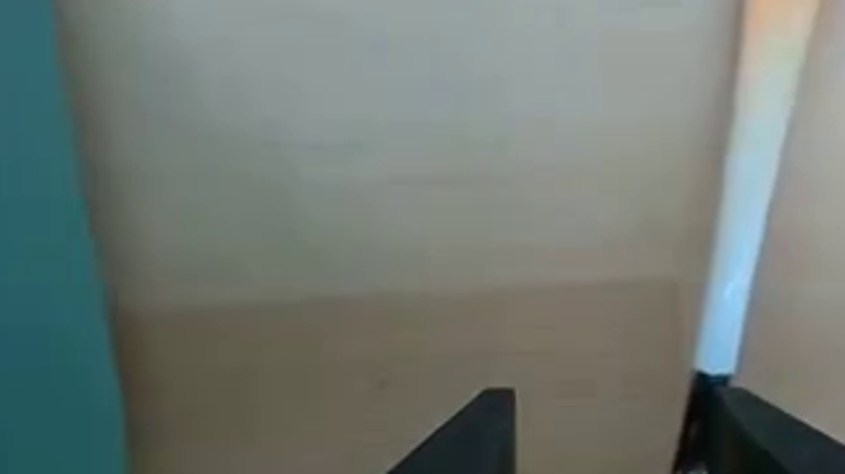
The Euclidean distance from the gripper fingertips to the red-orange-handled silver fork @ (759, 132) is 4.5 centimeters.
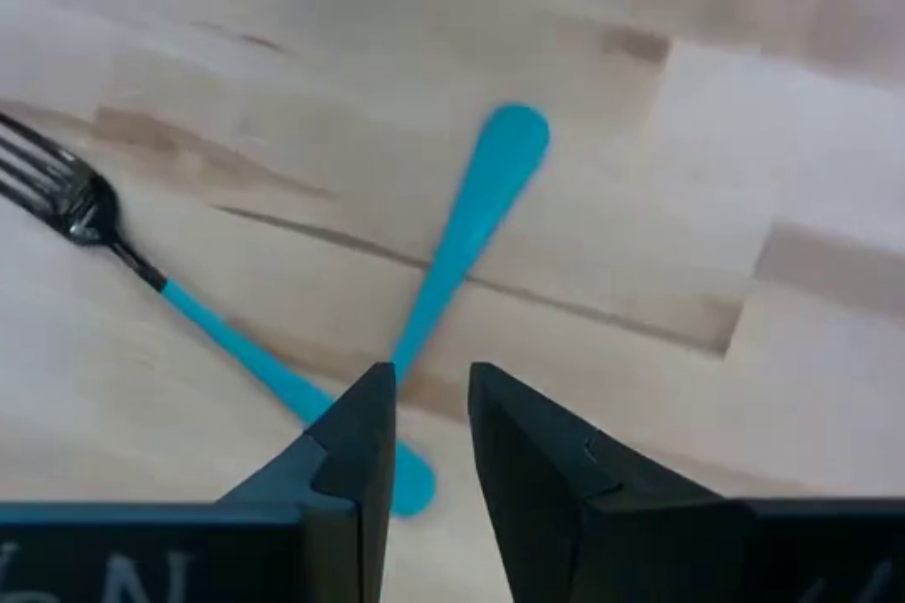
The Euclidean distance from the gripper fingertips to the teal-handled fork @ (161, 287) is 12.1 centimeters.
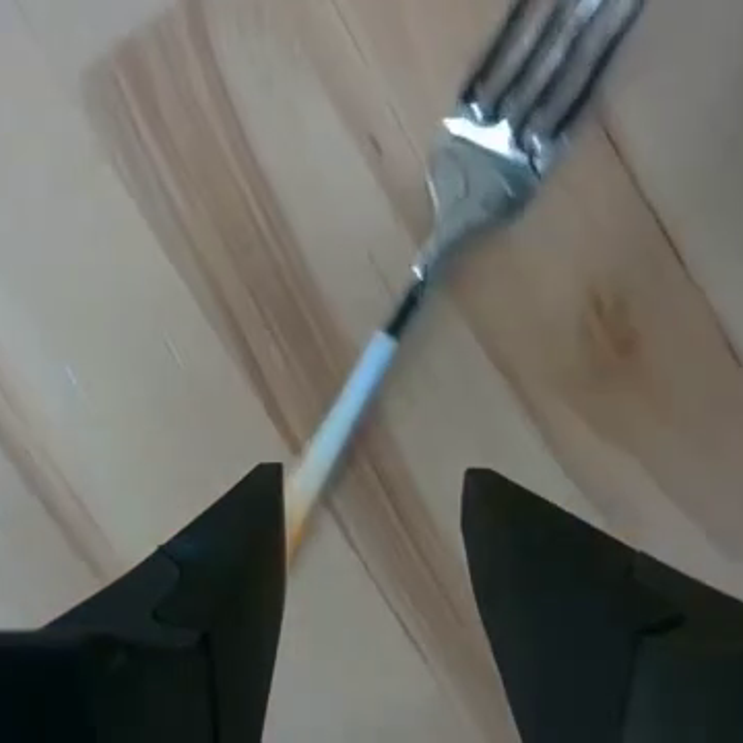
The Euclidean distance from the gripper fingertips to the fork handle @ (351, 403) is 3.1 centimeters.
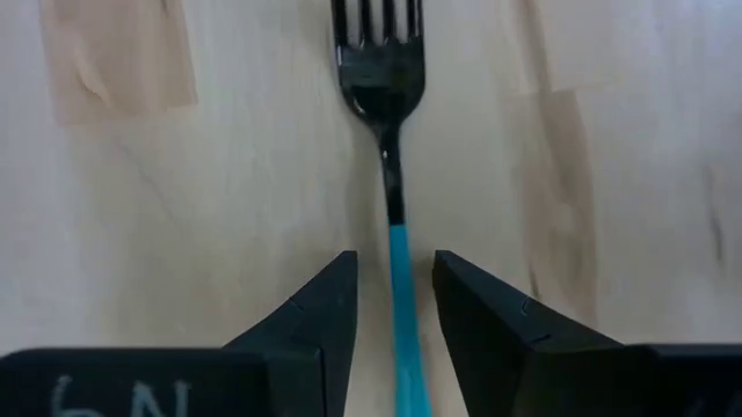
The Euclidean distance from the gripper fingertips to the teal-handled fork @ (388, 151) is 3.6 centimeters.
